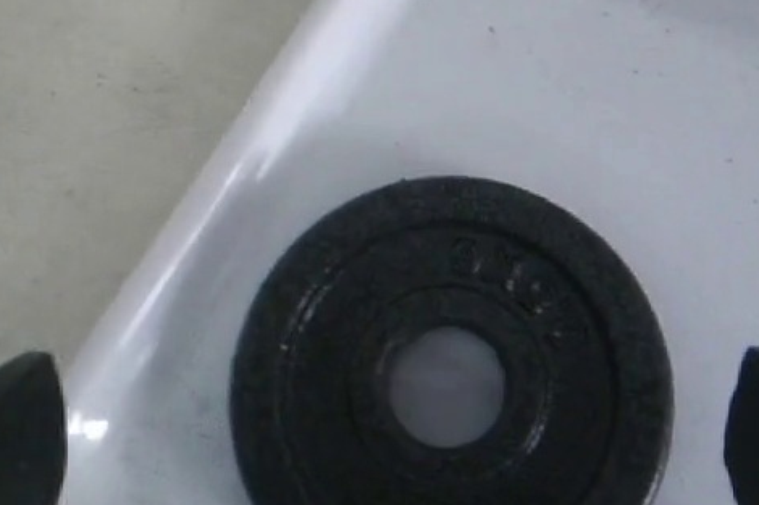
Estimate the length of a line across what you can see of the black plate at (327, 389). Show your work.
Actual size ≈ 8.3 cm
Opposite edges: (231, 394), (670, 394)
Size in the image = 670 − 231 = 439 px
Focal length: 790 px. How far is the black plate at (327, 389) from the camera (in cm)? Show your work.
Depth = focal length × actual size ÷ size in the image = 790 × 8.3 ÷ 439 = 14.9 cm
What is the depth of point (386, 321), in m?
0.156
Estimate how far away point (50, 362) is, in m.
0.116
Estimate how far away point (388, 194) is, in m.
0.162
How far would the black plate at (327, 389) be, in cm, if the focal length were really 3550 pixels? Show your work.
Depth = focal length × actual size ÷ size in the image = 3550 × 8.3 ÷ 439 = 67.1 cm
